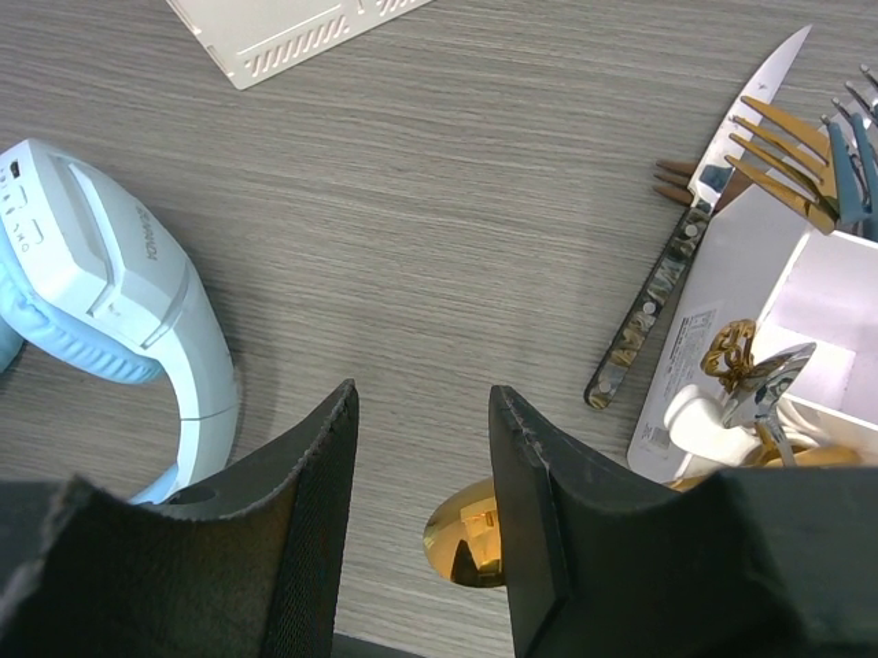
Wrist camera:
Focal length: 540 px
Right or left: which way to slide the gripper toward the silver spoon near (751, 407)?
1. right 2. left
1. right

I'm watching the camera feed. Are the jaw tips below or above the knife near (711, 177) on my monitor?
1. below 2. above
1. below

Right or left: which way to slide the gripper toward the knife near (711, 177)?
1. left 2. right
2. right

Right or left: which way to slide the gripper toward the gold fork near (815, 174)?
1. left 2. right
2. right

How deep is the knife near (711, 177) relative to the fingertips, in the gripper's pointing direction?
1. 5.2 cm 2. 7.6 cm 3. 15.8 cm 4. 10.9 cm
3. 15.8 cm

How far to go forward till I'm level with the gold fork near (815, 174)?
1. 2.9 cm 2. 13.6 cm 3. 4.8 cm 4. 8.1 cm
3. 4.8 cm

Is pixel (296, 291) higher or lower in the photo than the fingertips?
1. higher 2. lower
1. higher

